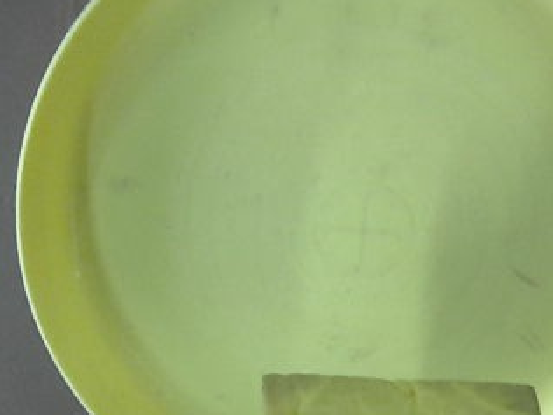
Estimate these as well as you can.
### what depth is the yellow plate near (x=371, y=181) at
9.1 inches from the camera.

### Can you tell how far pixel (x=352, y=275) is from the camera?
Depth: 9.4 inches.

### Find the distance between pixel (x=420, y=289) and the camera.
The camera is 9.4 inches from pixel (x=420, y=289).

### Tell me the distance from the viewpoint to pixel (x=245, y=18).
It's about 8.6 inches away.

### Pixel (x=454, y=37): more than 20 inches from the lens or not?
no

